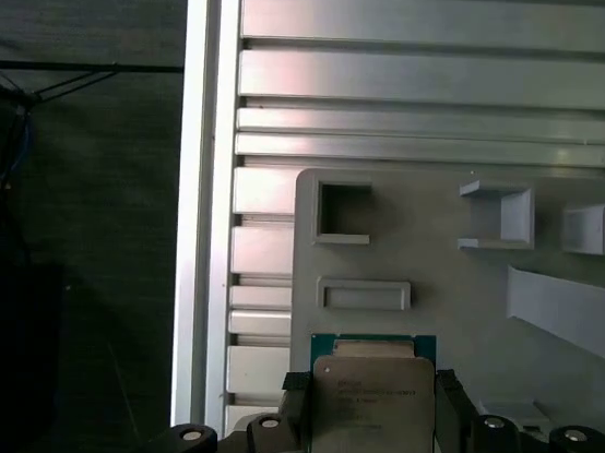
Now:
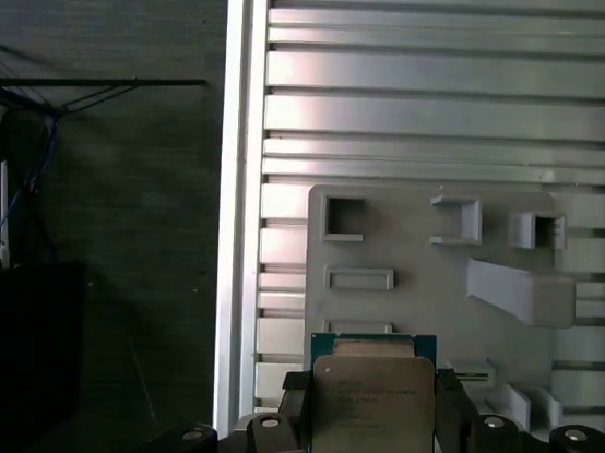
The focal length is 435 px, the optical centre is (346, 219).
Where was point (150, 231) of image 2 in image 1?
[132, 231]
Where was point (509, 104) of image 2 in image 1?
[561, 63]
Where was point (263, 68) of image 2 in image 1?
[237, 14]
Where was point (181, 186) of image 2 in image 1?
[167, 181]
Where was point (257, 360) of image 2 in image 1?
[227, 402]
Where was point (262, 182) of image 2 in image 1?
[235, 166]
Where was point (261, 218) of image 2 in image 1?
[233, 213]
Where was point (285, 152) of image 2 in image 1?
[266, 125]
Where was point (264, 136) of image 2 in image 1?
[238, 105]
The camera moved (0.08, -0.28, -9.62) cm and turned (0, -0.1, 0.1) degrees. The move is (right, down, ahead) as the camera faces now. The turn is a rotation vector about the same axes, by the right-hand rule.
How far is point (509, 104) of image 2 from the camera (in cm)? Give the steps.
Match in image 1: (561, 63)
Lens distortion: small
Corrected for the turn = (561, 63) rotated by (0, 0.1, -0.1) degrees = (562, 62)
Parallax in x = 562 - 509 = 53 px
Pixels from centre = 562 - 346 = 216 px
Depth = (focal length * move right - pixels from centre * move ahead) / parallax = (435 * 0.08 - 216 * (-9.62)) / 53 = (34.8 - (-2077.92)) / 53 = 2112.72 / 53 = 39.9 cm
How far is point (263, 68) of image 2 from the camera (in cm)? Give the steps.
Match in image 1: (237, 14)
Lens distortion: small
Corrected for the turn = (237, 14) rotated by (0, 0.1, -0.1) degrees = (237, 14)
Parallax in y = 14 - 68 = -54 px
Pixels from centre = 14 - 219 = -205 px
Depth = (focal length * move down - pixels from centre * move ahead) / parallax = (435 * (-0.28) - (-205) * (-9.62)) / (-54) = (-121.8 - 1972.1) / (-54) = -2093.9 / (-54) = 38.8 cm
